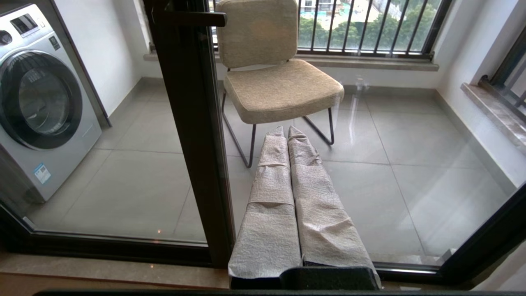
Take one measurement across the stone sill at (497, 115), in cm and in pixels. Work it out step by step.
True size: about 11.2 cm
Endpoints: (492, 121), (506, 107)
Size in the image = sqrt((506 - 492)^2 + (121 - 107)^2) = 20 px
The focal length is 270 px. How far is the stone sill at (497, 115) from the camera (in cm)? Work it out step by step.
Distance = focal length * true size / size in the image = 270 * 11.2 / 20 = 151.2 cm
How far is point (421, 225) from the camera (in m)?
1.28
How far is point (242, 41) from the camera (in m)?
1.51
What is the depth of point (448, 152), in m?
1.63
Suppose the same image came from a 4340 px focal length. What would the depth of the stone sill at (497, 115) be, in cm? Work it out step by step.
Distance = focal length * true size / size in the image = 4340 * 11.2 / 20 = 2430.4 cm
